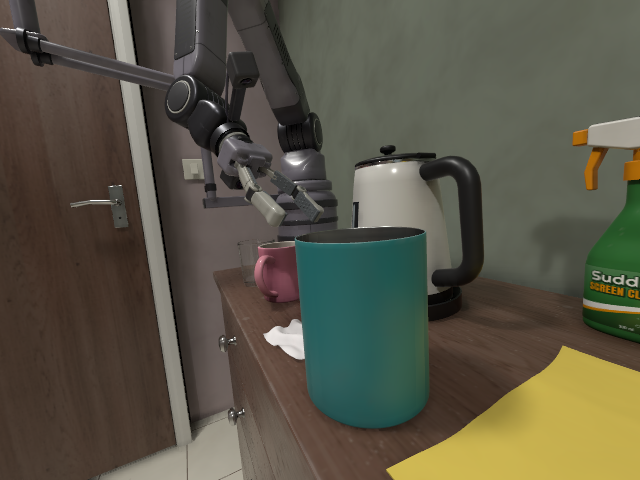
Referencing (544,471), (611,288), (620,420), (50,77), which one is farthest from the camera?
(50,77)

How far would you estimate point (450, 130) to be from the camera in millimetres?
563

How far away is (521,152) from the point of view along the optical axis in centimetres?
45.2

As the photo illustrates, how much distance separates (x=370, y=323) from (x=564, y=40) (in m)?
0.51

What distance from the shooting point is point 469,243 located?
0.31 meters

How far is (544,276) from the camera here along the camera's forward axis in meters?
0.44

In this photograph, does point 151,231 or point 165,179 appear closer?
point 151,231

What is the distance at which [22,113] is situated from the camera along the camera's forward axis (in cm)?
85.7

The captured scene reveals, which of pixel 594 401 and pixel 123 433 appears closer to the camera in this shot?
pixel 594 401

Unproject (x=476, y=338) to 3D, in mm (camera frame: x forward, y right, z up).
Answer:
(305, 175, -110)

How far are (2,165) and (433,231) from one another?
1258 mm

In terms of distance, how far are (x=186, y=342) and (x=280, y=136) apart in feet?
3.40

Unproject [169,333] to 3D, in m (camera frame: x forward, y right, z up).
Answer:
(1.081, -0.598, -0.372)

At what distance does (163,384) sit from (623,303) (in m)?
1.36

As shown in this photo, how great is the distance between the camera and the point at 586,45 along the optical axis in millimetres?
367

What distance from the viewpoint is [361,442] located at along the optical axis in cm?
18.4

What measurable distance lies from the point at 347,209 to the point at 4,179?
3.583 ft

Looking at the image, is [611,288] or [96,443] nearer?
[611,288]

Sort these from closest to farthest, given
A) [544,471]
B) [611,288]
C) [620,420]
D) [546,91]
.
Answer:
1. [544,471]
2. [620,420]
3. [611,288]
4. [546,91]

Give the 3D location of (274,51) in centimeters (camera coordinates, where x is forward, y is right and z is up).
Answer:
(50.8, -8.5, 35.2)

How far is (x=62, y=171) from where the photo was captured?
35.85 inches

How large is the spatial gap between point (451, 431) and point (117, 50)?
1344mm

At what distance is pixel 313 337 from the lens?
20.5 centimetres
